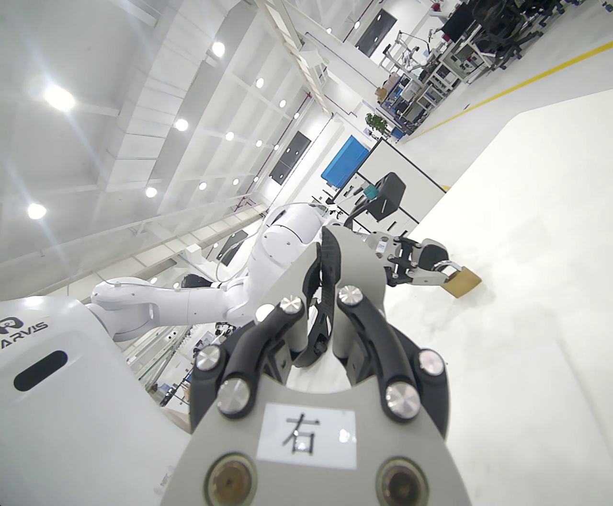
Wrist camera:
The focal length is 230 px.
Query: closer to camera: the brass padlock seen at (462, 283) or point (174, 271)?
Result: brass padlock seen at (462, 283)
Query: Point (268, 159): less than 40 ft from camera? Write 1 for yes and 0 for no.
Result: 1
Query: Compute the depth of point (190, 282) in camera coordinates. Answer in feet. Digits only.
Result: 7.9
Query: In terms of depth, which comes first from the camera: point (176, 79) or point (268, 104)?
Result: point (176, 79)
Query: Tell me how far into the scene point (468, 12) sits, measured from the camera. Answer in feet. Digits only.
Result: 10.7
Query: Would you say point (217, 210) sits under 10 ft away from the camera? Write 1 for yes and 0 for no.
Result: 0
